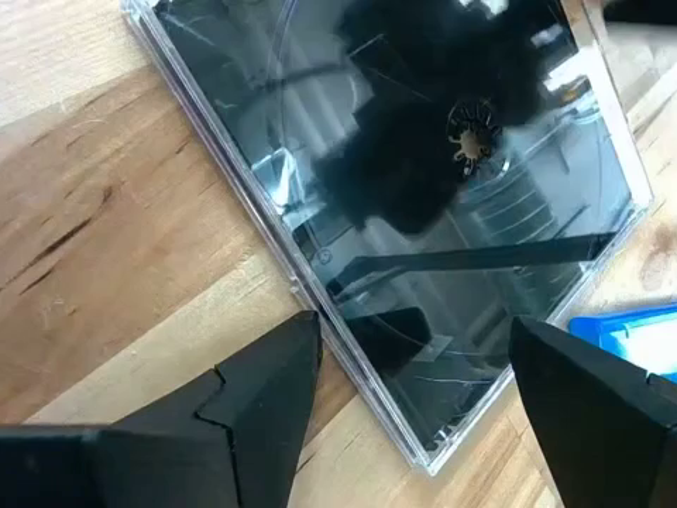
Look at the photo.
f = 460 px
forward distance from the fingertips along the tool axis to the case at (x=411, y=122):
36 mm
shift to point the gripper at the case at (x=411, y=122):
left by 2 mm, then up by 48 mm
